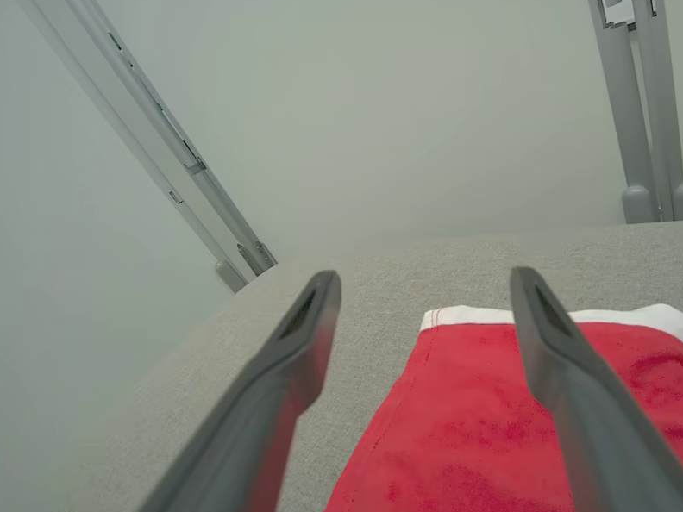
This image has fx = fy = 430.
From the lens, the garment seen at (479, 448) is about 0.178 metres away.
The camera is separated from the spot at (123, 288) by 1.084 metres.
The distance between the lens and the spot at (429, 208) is 0.845 metres.
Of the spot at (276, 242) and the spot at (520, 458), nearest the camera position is the spot at (520, 458).
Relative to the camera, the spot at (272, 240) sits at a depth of 1.275 metres.
